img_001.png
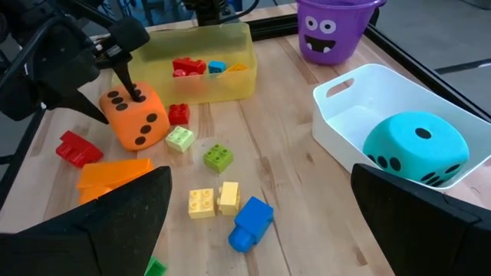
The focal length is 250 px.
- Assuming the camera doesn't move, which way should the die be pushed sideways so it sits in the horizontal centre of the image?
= left
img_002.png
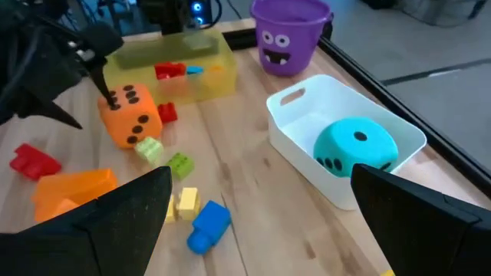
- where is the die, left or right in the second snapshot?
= right
